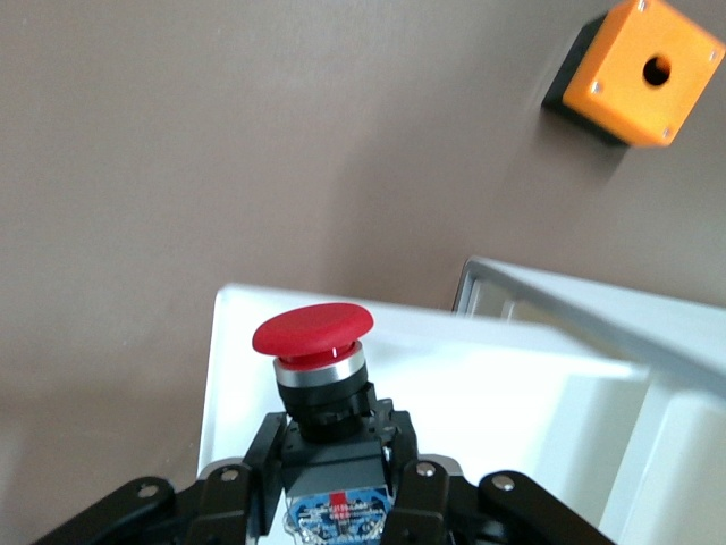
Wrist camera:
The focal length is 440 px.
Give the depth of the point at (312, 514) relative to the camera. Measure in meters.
0.140 meters, roughly.

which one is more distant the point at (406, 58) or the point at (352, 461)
It would be the point at (406, 58).

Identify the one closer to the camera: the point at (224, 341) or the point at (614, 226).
The point at (224, 341) is closer.

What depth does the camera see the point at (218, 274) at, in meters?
Around 0.363 meters.

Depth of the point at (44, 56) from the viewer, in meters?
Roughly 0.312 meters from the viewpoint.

